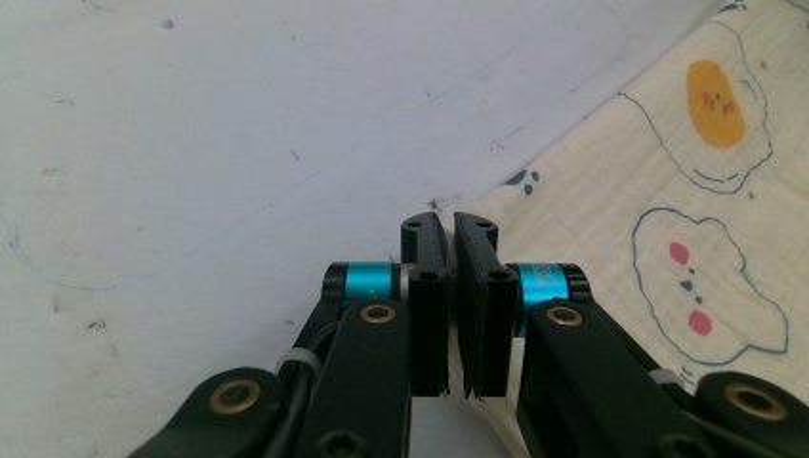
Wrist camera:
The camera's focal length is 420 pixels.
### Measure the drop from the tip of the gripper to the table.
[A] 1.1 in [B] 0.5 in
[A] 1.1 in

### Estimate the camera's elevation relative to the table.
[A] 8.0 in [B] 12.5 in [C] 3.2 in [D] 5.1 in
[D] 5.1 in

